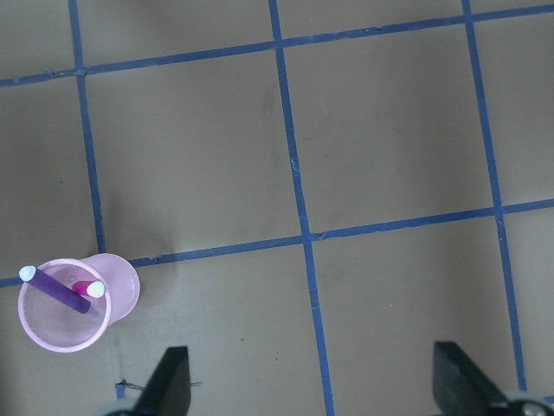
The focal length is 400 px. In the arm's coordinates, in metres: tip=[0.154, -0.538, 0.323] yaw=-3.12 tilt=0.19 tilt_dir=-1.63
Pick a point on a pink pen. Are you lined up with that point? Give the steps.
Pink pen: at (93, 289)
Going straight down, the gripper lands at: (286, 276)
Gap right in the picture: about -0.181 m
Gap up in the picture: about 0.003 m
Picture right, in the arm's axes = (cos(yaw), sin(yaw)) = (cos(-3.12), sin(-3.12)) = (-1.000, -0.022)
Picture up, in the arm's axes = (-sin(yaw), cos(yaw)) = (0.022, -1.000)
Move = gap right * picture right + gap up * picture up = -0.181 * (-1.000, -0.022) + 0.003 * (0.022, -1.000) = (0.181, 0.001) m
Target = tip + move = (0.154, -0.538) + (0.181, 0.001) = (0.335, -0.537) m
Distance to move = sqrt(0.181^2 + 0.001^2) = 0.181 m
Lined up (within 0.02 m)? 0.181 >= 0.02, so no
